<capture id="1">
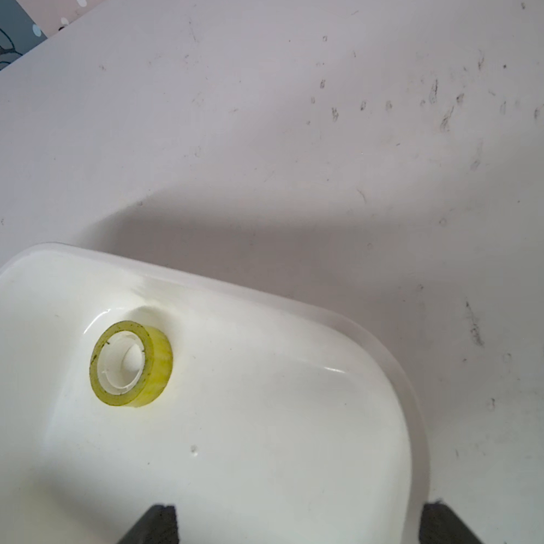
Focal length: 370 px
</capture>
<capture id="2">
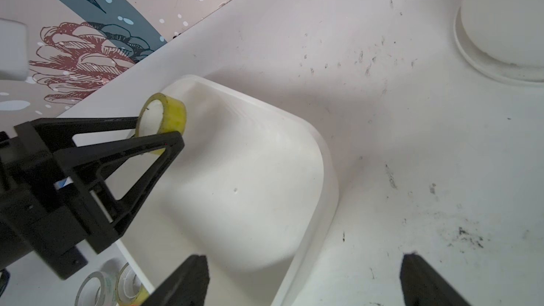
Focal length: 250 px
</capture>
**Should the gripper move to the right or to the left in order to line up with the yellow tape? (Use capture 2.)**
left

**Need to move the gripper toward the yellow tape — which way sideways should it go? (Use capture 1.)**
left

